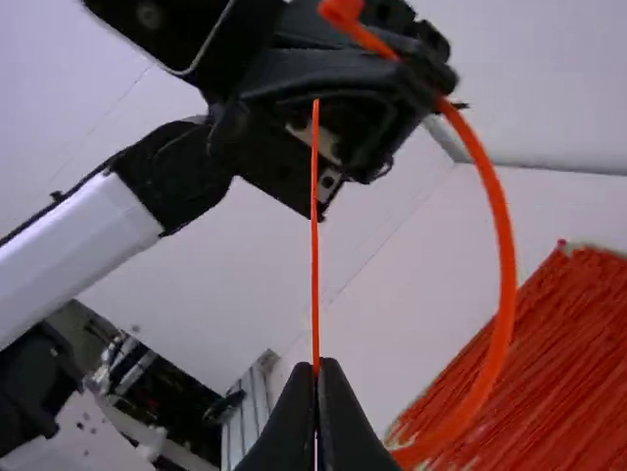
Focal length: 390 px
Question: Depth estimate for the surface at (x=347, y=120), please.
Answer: 14.7 cm

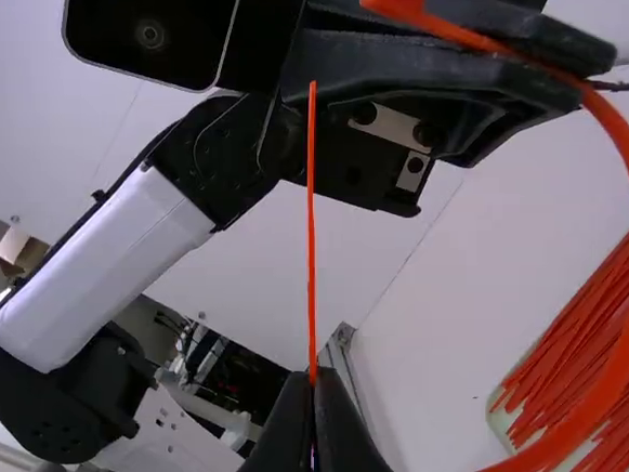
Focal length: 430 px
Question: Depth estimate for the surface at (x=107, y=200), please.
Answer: 25.3 cm

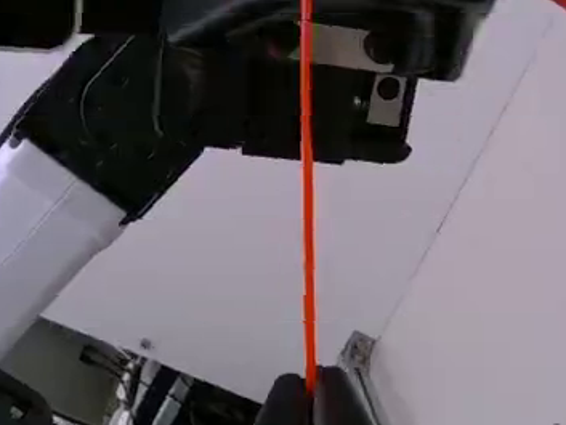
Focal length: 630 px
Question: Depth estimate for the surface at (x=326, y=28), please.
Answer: 12.9 cm

